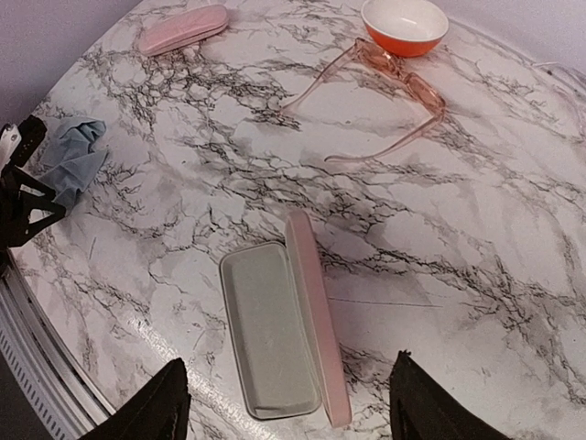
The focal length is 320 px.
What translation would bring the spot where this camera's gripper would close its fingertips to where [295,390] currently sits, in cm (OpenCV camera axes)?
(0.8, 10.4, 16.4)

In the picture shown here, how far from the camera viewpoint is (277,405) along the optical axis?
0.254 meters

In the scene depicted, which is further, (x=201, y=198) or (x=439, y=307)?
(x=201, y=198)

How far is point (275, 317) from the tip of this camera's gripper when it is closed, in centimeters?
19.5

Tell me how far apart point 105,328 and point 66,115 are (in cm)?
39.3

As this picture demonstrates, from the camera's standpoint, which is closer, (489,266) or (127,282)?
(489,266)

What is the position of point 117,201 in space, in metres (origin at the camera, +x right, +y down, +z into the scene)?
(-0.213, -0.021, 0.364)

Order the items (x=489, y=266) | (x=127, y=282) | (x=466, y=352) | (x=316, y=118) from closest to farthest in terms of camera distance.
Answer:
1. (x=466, y=352)
2. (x=489, y=266)
3. (x=127, y=282)
4. (x=316, y=118)

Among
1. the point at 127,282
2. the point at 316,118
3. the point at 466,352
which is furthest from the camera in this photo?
the point at 316,118

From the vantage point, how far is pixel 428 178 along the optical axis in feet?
1.021

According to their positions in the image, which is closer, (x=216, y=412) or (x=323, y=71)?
(x=216, y=412)

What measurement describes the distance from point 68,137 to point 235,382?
0.449 m

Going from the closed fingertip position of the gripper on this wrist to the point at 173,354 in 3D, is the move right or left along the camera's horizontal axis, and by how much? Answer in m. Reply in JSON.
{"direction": "left", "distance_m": 0.115}

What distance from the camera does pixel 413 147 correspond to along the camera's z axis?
32.6 cm

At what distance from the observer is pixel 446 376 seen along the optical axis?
9.48 inches

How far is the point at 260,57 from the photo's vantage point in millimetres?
412

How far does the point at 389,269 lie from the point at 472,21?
43.8 centimetres

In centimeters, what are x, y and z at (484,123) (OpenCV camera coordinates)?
(24.5, -11.6, 32.4)

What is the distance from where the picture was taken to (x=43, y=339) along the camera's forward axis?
0.316 metres

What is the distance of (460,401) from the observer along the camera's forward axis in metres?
0.229

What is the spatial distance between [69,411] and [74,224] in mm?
248

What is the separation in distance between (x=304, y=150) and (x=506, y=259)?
24.8 centimetres

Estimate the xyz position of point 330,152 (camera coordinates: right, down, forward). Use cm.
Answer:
(5.0, -7.1, 33.9)

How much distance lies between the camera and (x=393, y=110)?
1.139ft

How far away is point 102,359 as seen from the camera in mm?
294

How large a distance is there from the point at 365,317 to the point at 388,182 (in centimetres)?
13.9

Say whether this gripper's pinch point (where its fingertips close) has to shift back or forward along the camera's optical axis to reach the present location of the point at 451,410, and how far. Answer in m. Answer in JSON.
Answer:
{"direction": "back", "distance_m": 0.034}
